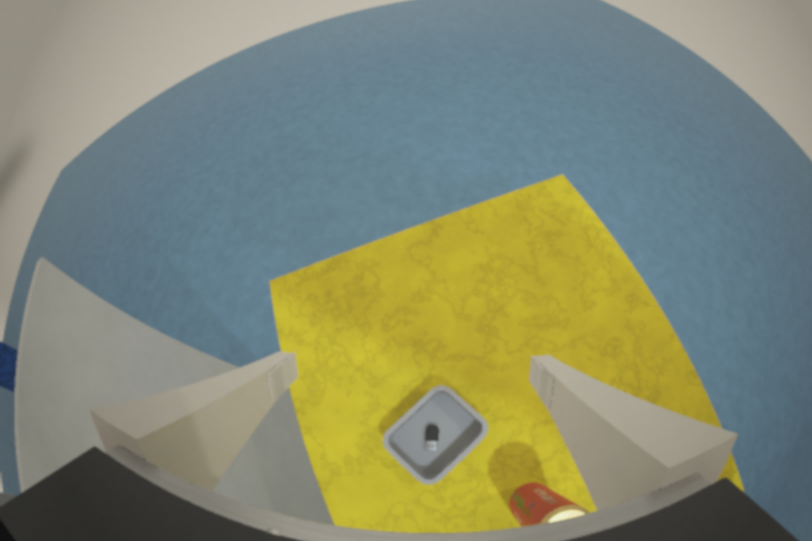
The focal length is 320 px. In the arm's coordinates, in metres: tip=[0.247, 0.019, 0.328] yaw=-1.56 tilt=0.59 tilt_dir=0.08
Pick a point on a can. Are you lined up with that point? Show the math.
Can: pixel (542, 505)
Where the gripper would land: (434, 403)
Error right in the image ≈ 0.101 m
Error up in the image ≈ -0.114 m
Image right, in the arm's axes = (cos(yaw), sin(yaw)) = (cos(-1.56), sin(-1.56)) = (0.011, -1.000)
Image up, in the arm's axes = (-sin(yaw), cos(yaw)) = (1.000, 0.011)
Move = error right × image right + error up × image up = 0.101 × (0.011, -1.000) + (-0.114) × (1.000, 0.011) = (-0.113, -0.102) m
New position = tip + move = (0.247, 0.019) + (-0.113, -0.102) = (0.134, -0.083) m
Length of the move = √((-0.113)² + (-0.102)²) = 0.152 m
Lined up (within 0.02 m)? 0.152 ≥ 0.02, so no
